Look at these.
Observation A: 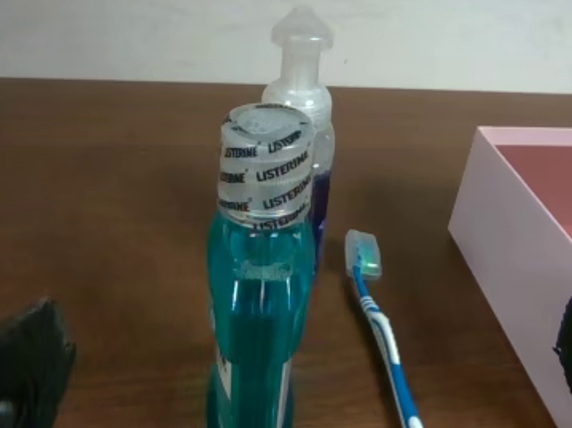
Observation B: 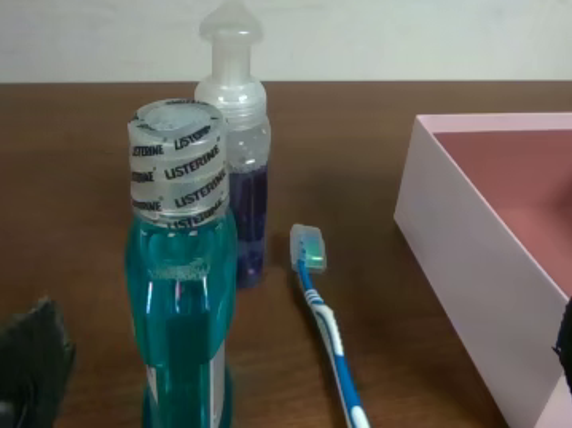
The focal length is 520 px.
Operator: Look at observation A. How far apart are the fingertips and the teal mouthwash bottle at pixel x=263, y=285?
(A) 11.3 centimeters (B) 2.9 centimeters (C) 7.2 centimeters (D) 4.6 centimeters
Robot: (C)
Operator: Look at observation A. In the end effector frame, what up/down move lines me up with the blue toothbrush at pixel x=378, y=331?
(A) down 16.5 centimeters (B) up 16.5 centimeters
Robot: (A)
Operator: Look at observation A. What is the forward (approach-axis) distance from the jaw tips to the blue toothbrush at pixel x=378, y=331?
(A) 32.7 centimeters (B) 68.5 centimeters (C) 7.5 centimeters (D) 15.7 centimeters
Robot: (D)
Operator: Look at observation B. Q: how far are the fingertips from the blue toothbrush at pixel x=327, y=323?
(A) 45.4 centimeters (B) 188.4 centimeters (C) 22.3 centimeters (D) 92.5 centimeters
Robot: (C)
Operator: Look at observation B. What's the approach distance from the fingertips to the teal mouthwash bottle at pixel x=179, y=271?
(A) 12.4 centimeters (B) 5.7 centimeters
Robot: (B)
